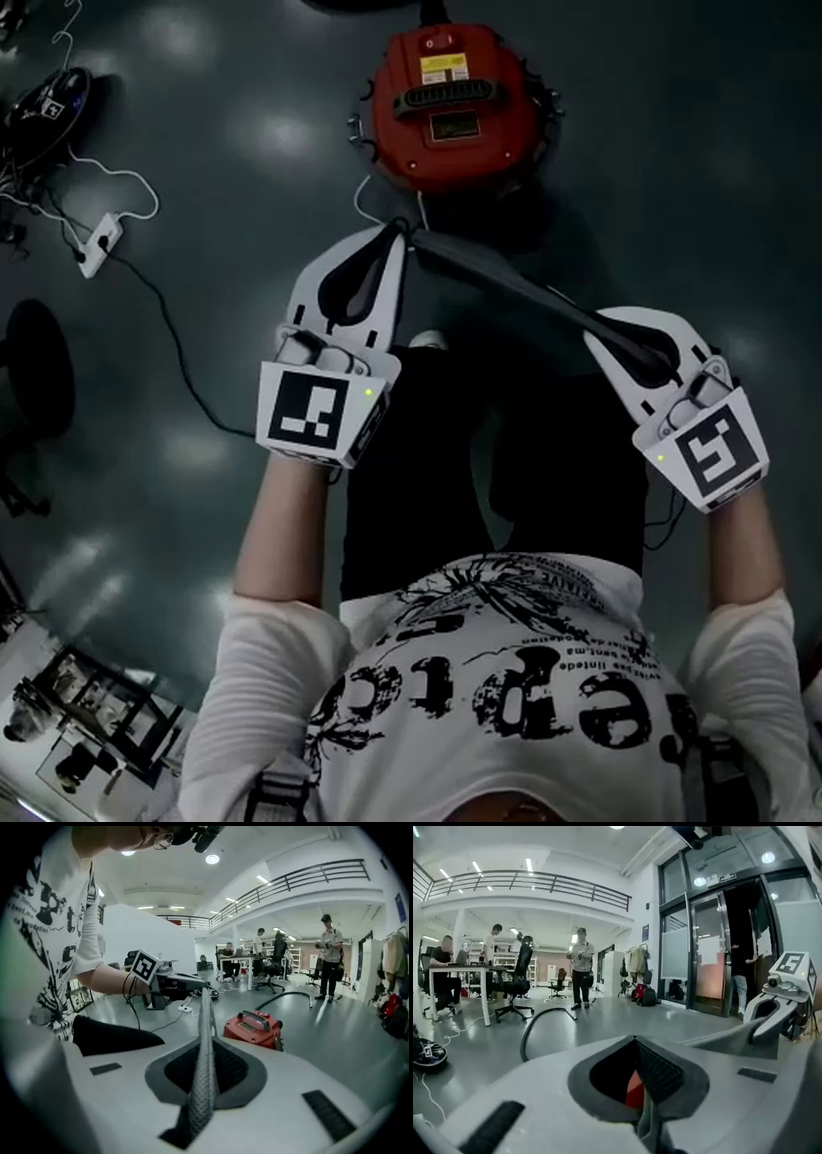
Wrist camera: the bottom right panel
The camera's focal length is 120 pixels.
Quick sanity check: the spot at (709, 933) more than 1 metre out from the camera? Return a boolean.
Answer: True
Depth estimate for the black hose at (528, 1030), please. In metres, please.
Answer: 1.22
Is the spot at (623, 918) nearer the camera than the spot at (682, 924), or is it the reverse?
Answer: spot at (682, 924)
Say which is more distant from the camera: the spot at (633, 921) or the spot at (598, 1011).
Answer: spot at (633, 921)
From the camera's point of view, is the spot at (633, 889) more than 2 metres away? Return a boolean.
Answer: True
